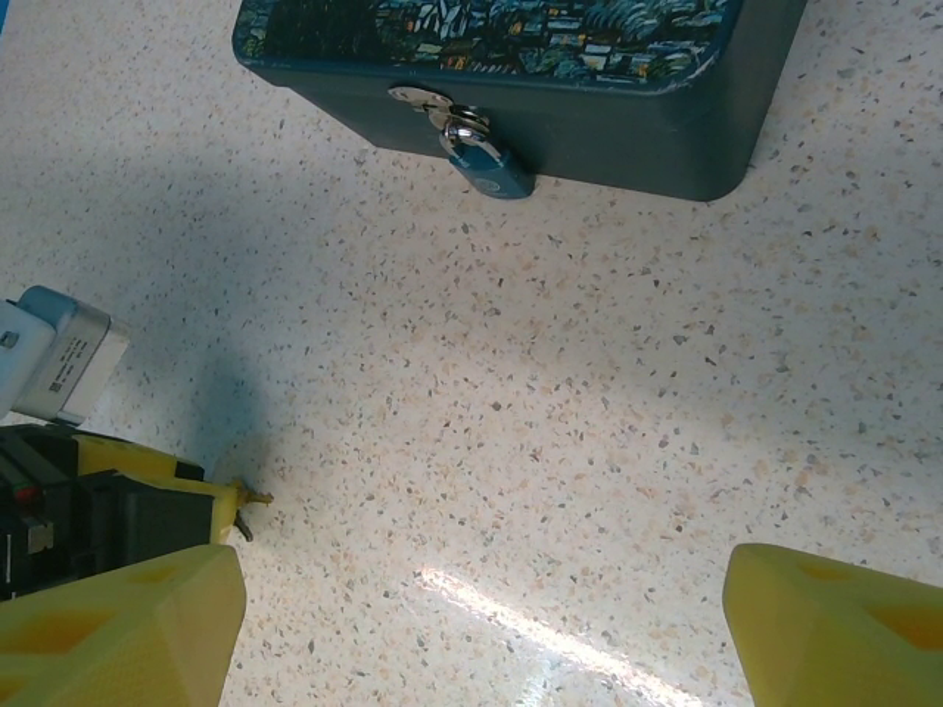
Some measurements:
(1) How far is it, along the gripper's heading, from the fingertips to the padlock at (482, 161)? Use centimetres. No need to be exact. Digits only.
Solution: 15
(2) What's the horizontal offset of the dark blue swirl-printed box at (619, 103) from the tool tip in this view? Use centimetres. No need to be exact.
Solution: right by 3
(3) How far to go forward till I'm level with the dark blue swirl-printed box at (619, 103)? Use centimetres. No need to be exact. Digits only.
Solution: 8
(4) the move, not forward, that aims the claw at the padlock at (482, 161)? Use centimetres. No need to be exact.
Solution: right by 0 / up by 4
